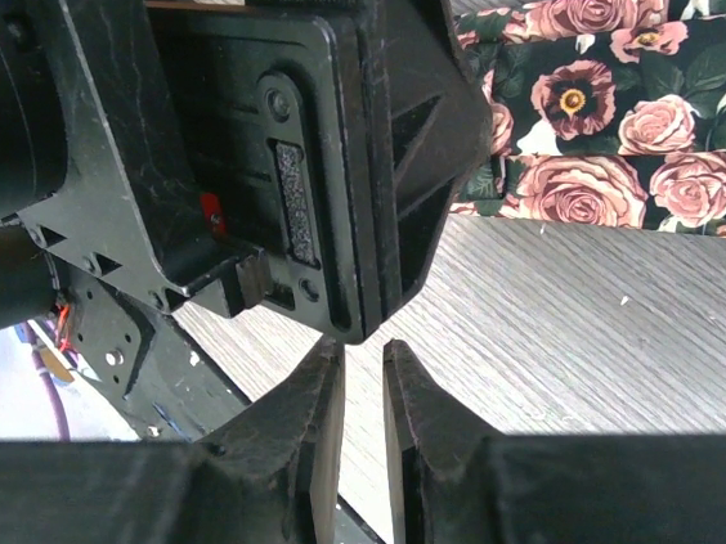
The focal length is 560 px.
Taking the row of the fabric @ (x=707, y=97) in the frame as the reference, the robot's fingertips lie below it.
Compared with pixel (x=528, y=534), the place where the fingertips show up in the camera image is higher.
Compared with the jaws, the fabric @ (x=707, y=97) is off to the right.
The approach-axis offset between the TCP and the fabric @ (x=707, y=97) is 0.046 m.
